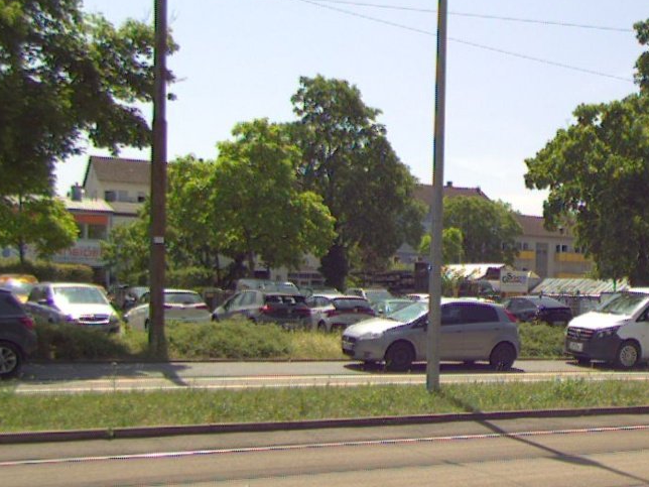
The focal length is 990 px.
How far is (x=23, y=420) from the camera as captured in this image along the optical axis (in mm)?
9964

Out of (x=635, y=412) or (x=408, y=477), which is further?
(x=635, y=412)

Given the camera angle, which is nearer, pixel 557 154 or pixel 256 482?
pixel 256 482

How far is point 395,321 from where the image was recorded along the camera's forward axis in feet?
67.9

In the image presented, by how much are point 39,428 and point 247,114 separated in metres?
39.4

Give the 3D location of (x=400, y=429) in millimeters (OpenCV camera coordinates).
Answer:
(821, 1921, 10627)

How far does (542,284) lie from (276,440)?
6310cm

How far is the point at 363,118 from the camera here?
6059 centimetres

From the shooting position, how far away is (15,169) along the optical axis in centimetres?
2063

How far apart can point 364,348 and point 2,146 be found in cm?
775

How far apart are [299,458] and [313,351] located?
43.0 ft

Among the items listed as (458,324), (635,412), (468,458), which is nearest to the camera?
(468,458)

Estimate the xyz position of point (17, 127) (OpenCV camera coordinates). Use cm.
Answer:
(-573, -208, 2045)

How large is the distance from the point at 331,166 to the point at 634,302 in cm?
3504

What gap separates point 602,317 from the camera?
22.7 meters

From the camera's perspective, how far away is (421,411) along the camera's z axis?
11.5 meters

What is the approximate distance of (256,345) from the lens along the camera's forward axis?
854 inches

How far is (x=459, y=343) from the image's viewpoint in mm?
21036

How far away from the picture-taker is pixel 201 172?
47007 millimetres

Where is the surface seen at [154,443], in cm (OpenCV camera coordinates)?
(-156, 181, 961)

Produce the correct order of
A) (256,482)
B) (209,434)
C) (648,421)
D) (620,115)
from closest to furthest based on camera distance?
(256,482)
(209,434)
(648,421)
(620,115)

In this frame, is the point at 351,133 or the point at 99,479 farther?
the point at 351,133

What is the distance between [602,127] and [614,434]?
18685 millimetres
